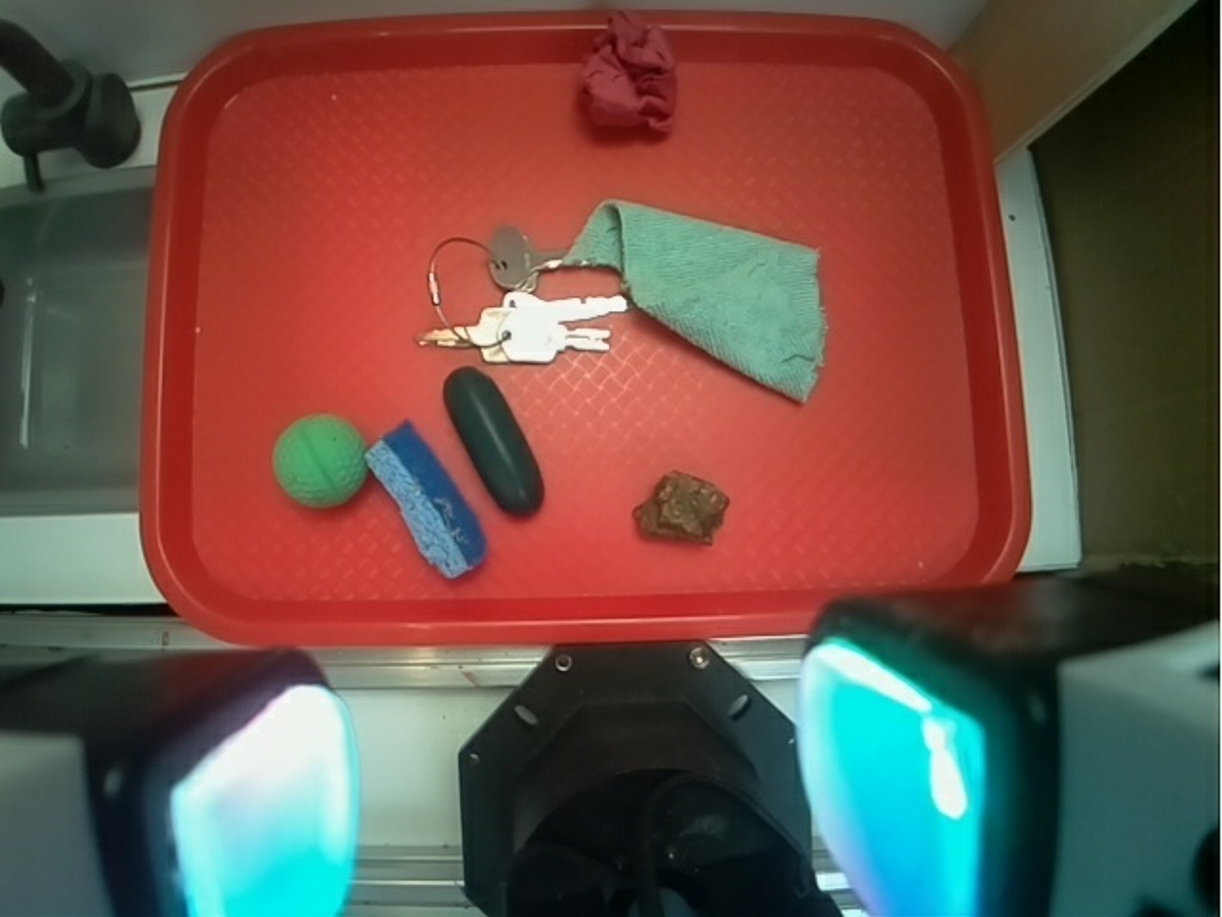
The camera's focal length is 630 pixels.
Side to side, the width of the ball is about 4 centimeters.
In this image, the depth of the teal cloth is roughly 29 centimeters.
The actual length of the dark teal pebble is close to 7 centimeters.
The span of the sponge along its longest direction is 7 centimeters.
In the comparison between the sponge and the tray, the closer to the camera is the sponge.
